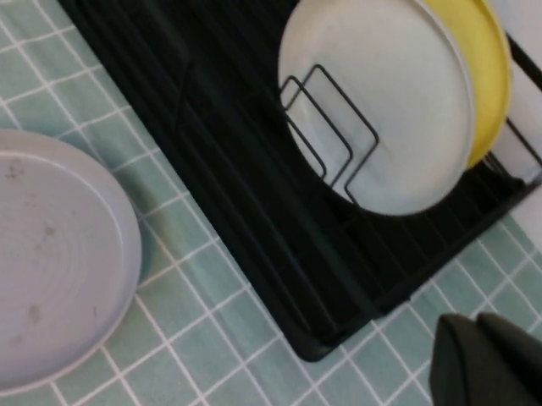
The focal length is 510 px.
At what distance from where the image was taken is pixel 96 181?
42.0 cm

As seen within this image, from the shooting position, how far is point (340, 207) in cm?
48.7

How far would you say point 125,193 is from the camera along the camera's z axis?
0.436 m

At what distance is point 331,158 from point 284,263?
10.5 cm

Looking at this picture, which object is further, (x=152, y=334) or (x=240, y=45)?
(x=240, y=45)

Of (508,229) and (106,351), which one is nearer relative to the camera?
(106,351)

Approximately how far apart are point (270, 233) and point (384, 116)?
5.47 inches

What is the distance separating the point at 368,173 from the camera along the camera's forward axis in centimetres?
44.8

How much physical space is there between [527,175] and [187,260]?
1.110ft

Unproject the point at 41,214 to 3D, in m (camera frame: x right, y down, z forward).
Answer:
(-0.174, 0.004, 0.401)

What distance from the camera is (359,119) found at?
1.453 feet

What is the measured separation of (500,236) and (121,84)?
0.419m

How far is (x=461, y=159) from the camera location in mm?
392

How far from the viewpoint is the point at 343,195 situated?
466mm

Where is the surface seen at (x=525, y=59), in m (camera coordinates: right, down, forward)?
(0.237, -0.136, 0.469)

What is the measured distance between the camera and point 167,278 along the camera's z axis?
0.420 m

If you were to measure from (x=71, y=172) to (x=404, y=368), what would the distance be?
331 mm

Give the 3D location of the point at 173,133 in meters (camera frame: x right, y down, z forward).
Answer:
(-0.080, -0.066, 0.448)

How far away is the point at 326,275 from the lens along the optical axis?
1.484 feet

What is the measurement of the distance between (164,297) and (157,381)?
0.209 feet

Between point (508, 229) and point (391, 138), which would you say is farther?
point (508, 229)
